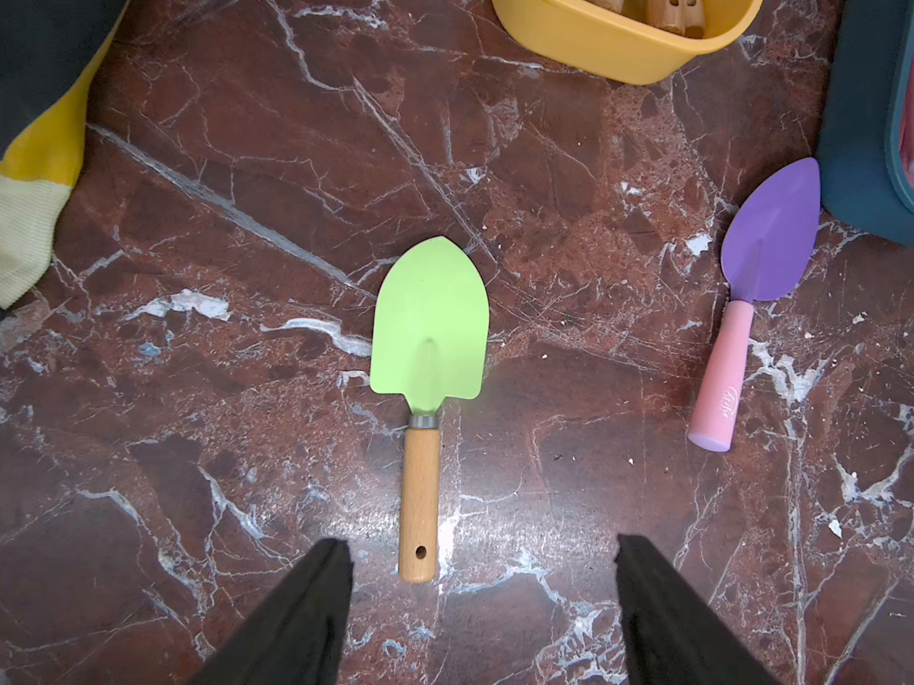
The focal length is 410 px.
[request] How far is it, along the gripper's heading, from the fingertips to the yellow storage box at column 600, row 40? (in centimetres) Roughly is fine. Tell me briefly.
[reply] Around 22cm to go.
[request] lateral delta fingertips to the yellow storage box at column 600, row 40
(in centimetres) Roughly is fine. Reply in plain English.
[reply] 7cm right to line up with the yellow storage box at column 600, row 40.
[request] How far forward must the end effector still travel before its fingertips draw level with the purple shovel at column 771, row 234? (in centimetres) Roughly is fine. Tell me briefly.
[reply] Something like 24cm.
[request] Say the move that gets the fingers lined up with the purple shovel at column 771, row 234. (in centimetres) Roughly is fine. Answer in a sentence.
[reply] The offset is 22cm right and 1cm up.
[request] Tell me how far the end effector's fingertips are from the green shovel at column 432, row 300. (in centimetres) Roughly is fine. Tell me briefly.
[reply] Estimated at 18cm.
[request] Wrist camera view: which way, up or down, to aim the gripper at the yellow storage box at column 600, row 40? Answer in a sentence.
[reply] Camera frame says up.
